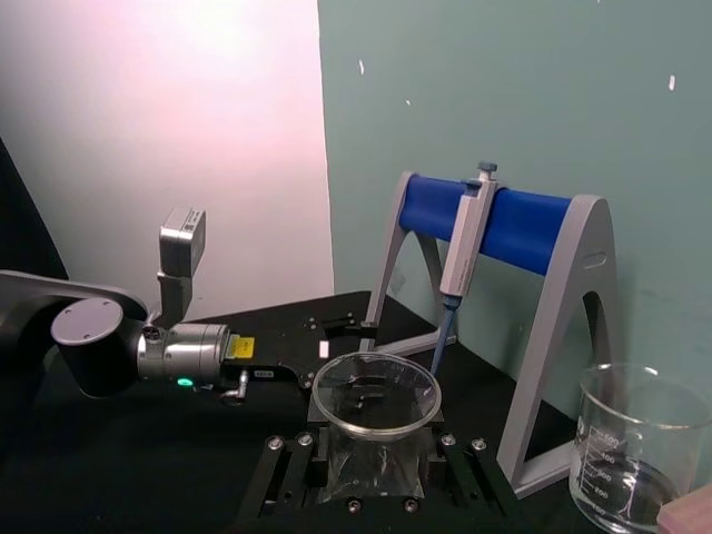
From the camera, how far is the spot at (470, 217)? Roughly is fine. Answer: 429 mm
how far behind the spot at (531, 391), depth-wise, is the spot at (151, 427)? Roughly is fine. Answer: 141 mm
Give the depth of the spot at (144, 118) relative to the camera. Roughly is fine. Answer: 932 mm
